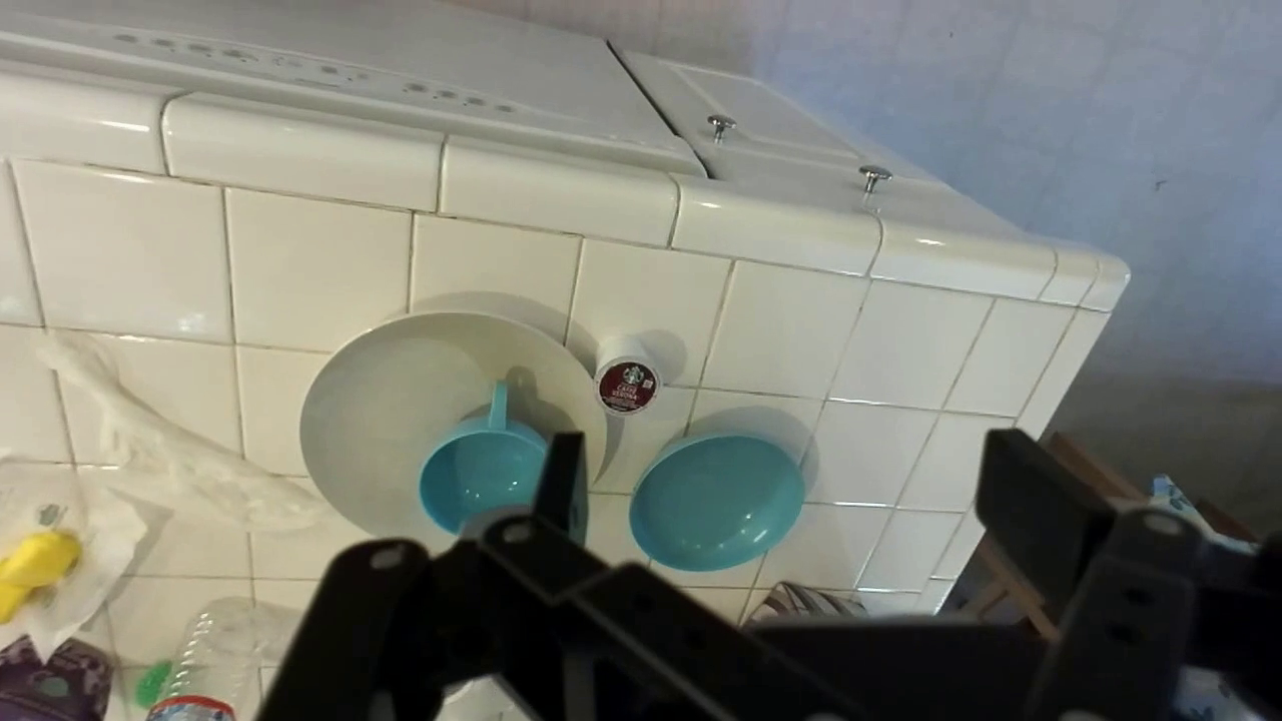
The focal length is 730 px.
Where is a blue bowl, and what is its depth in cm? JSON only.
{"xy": [718, 497], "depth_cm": 62.7}
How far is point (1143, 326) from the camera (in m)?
1.82
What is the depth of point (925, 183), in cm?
71.3
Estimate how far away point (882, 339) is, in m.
0.59
